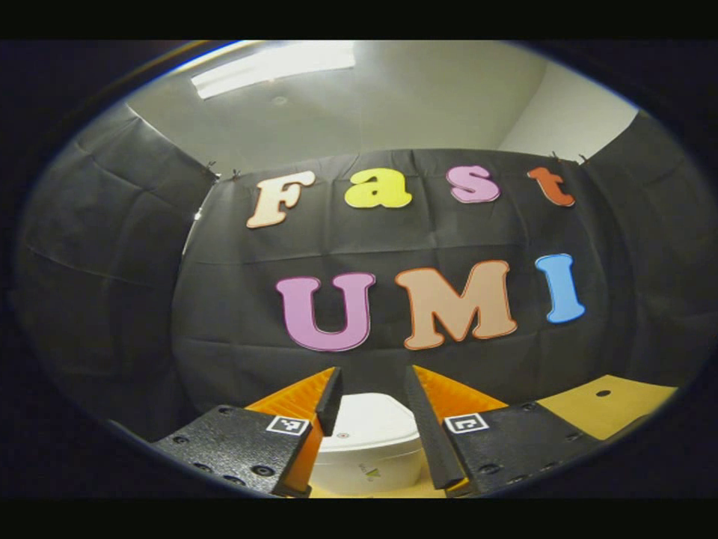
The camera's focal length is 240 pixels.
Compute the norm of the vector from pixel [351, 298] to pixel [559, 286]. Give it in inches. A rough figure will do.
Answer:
26 inches
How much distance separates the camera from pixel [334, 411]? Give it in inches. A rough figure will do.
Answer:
4 inches
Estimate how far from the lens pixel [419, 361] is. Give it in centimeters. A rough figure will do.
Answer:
59 centimeters
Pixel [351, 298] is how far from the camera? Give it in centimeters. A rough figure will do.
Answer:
66 centimeters
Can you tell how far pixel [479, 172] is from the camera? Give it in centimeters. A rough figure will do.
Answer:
75 centimeters
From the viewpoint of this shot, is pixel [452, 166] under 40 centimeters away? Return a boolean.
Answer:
false
